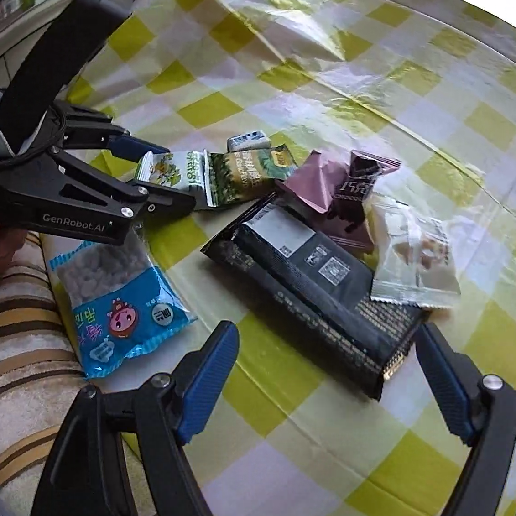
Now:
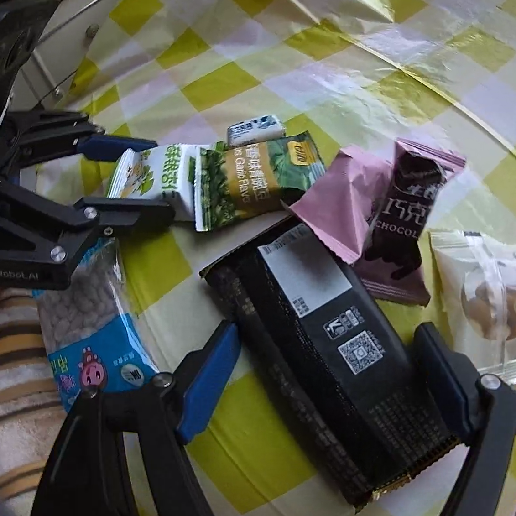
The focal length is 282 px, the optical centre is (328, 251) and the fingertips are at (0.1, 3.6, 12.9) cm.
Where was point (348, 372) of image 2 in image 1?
[331, 285]
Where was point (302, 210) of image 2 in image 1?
[288, 184]
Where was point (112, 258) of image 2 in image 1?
[139, 231]
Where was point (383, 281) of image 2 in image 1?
[340, 235]
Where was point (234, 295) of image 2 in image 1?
[236, 255]
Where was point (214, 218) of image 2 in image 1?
[221, 198]
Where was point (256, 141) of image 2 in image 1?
[250, 148]
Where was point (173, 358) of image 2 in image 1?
[196, 303]
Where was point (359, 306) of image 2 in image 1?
[324, 243]
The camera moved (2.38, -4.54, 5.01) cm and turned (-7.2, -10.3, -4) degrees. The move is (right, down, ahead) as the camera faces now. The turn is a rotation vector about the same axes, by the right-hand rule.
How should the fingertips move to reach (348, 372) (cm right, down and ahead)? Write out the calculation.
In image 1: (331, 285)
Lens distortion: too large to triangulate
Estimated depth ≈ 9.9 cm
Right of the camera ≈ 0.8 cm
Down from the camera ≈ 4.6 cm
Offset = (right, down, depth) − fingertips = (0.8, 4.6, 9.9) − (0.1, 3.6, 12.9) = (0.7, 1.0, -3.0) cm
Between the fingers? maybe
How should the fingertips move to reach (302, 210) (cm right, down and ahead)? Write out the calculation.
In image 1: (288, 184)
Lens distortion: small
Corrected for the turn = (288, 184) rotated by (7.2, 10.3, 4) degrees = (345, 145)
Disparity in y = 145 − 210 = -65 px
Pixels from centre = 145 − 251 = -106 px
Depth = (focal length × move down − pixels from centre × move ahead) / disparity = (282 × (-4.54) − (-106) × 5.01) / (-65) = (-1280.28 − (-531.06)) / (-65) = -749.22 / (-65) = 11.5 cm
Right of the camera = (x − centre x) × depth / focal length = (302 − 328) × 11.5 / 282 = -1.1 cm
Down from the camera = (y − centre y) × depth / focal length = (210 − 251) × 11.5 / 282 = -1.7 cm
Offset = (right, down, depth) − fingertips = (-1.1, -1.7, 11.5) − (0.1, 3.6, 12.9) = (-1.2, -5.3, -1.4) cm
Between the fingers? no
